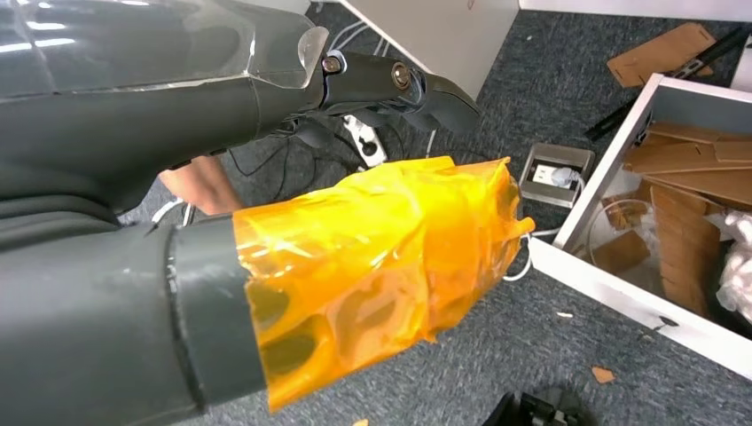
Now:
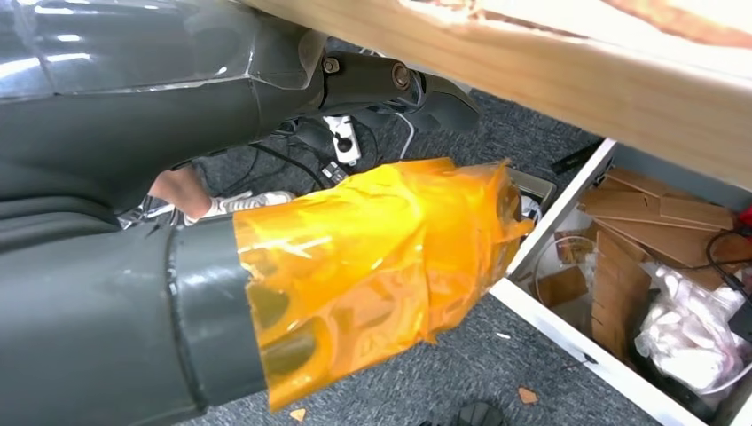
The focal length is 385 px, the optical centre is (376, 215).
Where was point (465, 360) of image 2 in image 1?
[528, 346]
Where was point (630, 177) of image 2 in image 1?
[674, 129]
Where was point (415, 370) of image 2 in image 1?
[476, 364]
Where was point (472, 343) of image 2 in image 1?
[532, 327]
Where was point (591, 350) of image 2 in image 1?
[668, 310]
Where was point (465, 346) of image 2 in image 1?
[525, 331]
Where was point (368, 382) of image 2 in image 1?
[429, 382]
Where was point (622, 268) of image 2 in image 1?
[685, 223]
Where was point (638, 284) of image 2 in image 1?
[706, 238]
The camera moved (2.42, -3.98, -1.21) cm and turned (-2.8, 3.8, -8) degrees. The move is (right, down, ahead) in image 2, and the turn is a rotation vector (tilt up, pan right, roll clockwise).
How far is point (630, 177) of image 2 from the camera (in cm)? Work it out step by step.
In image 1: (674, 129)
Lens distortion: small
Corrected for the turn = (674, 129) rotated by (2.8, -3.8, 8) degrees = (647, 153)
Parallax in y = 153 - 177 = -24 px
Pixels from centre = 153 - 215 = -62 px
Depth = (focal length * move down - pixels from centre * move ahead) / parallax = (385 * (-3.98) - (-62) * (-1.21)) / (-24) = (-1532.3 - 75.02) / (-24) = -1607.32 / (-24) = 67.0 cm
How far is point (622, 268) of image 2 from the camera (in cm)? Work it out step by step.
In image 1: (685, 223)
Lens distortion: small
Corrected for the turn = (685, 223) rotated by (2.8, -3.8, 8) degrees = (642, 243)
Parallax in y = 243 - 268 = -25 px
Pixels from centre = 243 - 215 = 28 px
Depth = (focal length * move down - pixels from centre * move ahead) / parallax = (385 * (-3.98) - 28 * (-1.21)) / (-25) = (-1532.3 - (-33.88)) / (-25) = -1498.42 / (-25) = 59.9 cm
